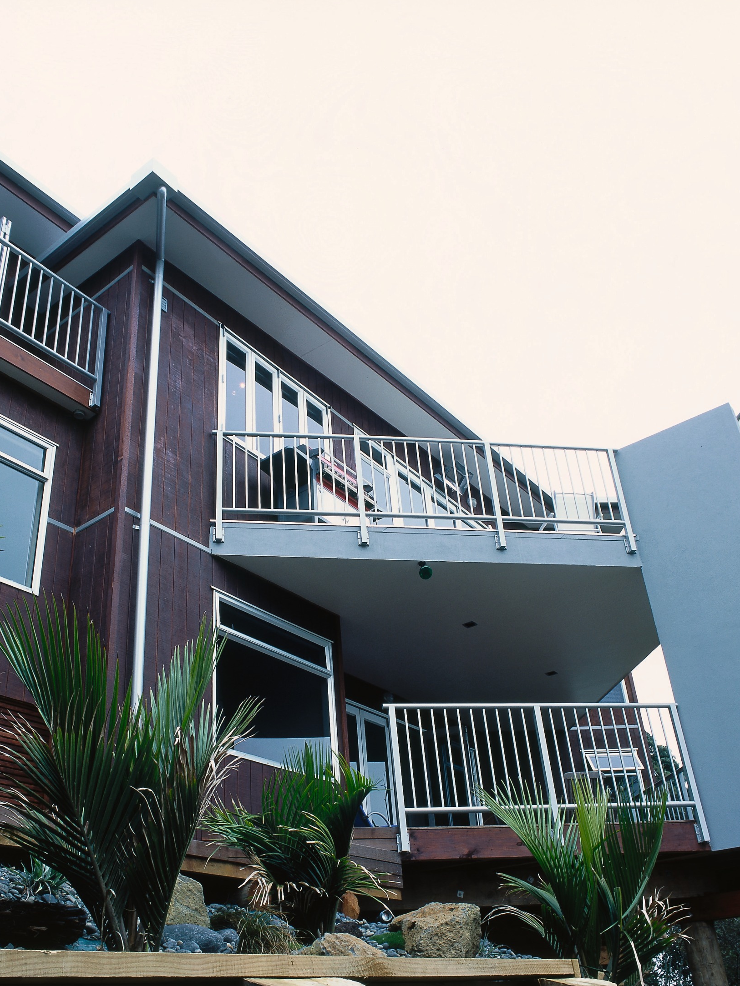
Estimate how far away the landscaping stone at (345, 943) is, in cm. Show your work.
Edge pixels: (293, 953), (384, 956)
True size ≈ 39.0 cm
Apparent size = √((384 - 293)² + (956 - 953)²) = 91 px
Focal length ≈ 810 px
Distance = focal length · true size / apparent size = 810 · 39.0 / 91 = 347.1 cm
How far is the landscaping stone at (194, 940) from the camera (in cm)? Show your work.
Edge pixels: (162, 947), (234, 947)
True size ≈ 34.1 cm
Apparent size = 234 - 162 = 72 px
Distance = focal length · true size / apparent size = 810 · 34.1 / 72 = 383.6 cm
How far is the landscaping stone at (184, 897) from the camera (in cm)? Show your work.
Edge pixels: (183, 874), (183, 924)
True size ≈ 25.9 cm
Apparent size = 924 - 874 = 50 px
Distance = focal length · true size / apparent size = 810 · 25.9 / 50 = 419.6 cm
